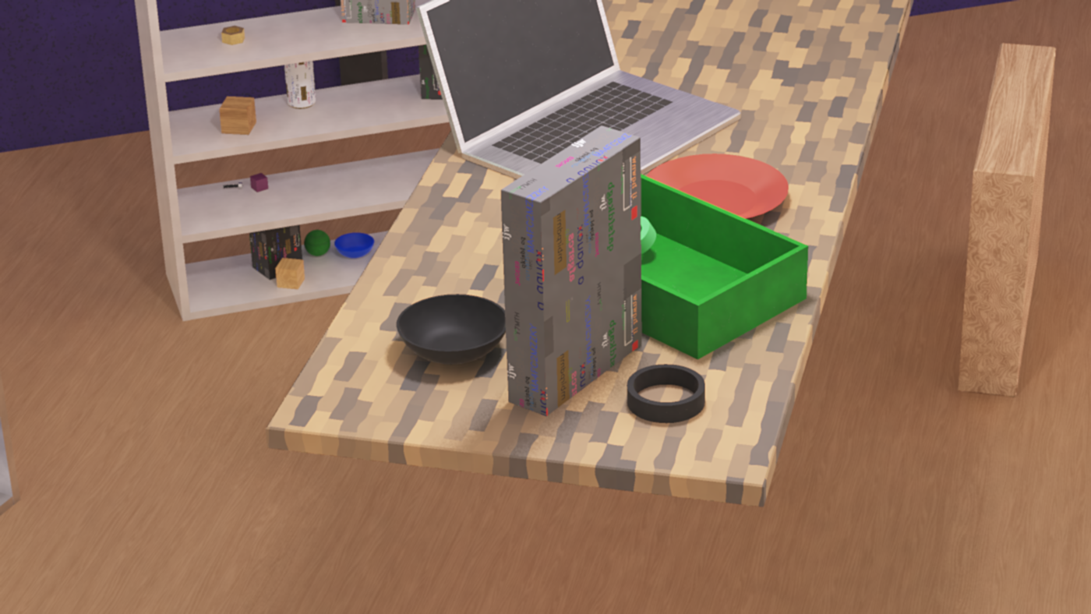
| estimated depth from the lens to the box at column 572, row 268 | 285 centimeters. |
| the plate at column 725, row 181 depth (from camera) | 338 centimeters. |
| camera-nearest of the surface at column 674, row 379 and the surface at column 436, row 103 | The surface at column 674, row 379. |
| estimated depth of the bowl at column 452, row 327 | 306 centimeters. |
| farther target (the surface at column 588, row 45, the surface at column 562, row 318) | The surface at column 588, row 45. |
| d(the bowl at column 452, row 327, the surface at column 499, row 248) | 22 centimeters. |
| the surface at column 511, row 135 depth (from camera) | 350 centimeters. |
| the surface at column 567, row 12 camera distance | 360 centimeters. |
